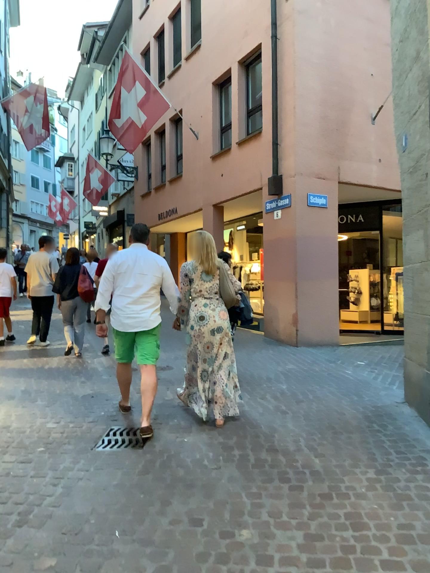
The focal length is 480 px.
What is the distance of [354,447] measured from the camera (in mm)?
3461

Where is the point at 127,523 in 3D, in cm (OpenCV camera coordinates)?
(-46, 128, 252)

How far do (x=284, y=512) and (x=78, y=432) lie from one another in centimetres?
199

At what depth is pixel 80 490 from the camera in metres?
2.91

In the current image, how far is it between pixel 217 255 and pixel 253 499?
2.11 m

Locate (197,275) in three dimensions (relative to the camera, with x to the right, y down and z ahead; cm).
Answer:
(-15, -4, 417)

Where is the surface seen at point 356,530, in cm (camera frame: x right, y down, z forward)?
(71, 125, 239)

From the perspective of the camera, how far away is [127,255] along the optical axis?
13.3 feet

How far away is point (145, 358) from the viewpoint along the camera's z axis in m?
3.99

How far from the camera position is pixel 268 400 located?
15.3 feet

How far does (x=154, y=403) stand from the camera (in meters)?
4.68

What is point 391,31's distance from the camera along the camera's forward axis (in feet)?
14.1

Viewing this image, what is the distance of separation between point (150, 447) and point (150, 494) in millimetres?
745

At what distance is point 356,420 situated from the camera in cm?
404

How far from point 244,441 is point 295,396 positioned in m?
1.26

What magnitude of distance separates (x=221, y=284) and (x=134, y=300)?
768 millimetres

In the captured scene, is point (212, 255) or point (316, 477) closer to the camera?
point (316, 477)

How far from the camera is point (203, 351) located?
13.6 ft

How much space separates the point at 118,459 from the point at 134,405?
2.26ft

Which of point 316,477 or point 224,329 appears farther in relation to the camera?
point 224,329
